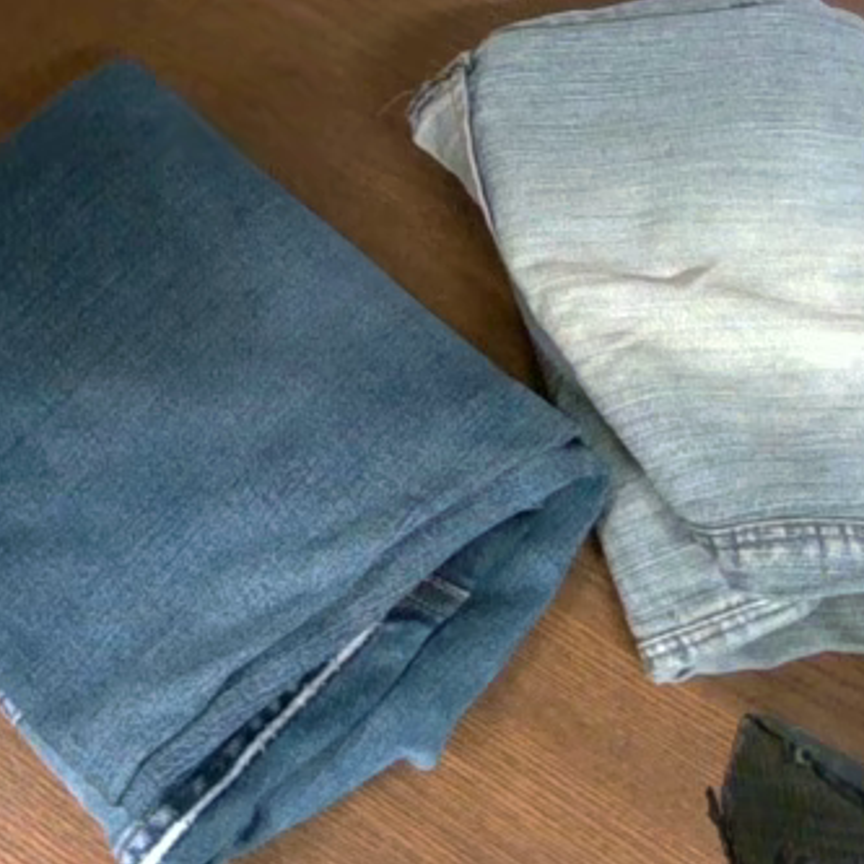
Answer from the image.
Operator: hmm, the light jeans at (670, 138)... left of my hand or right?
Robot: For the light jeans at (670, 138), it's right.
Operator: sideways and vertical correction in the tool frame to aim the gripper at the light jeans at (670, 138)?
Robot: It's 12.3 centimetres right and 4.6 centimetres up in the gripper's frame.
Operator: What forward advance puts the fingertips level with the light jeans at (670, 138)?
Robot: Estimated 24.7 centimetres.
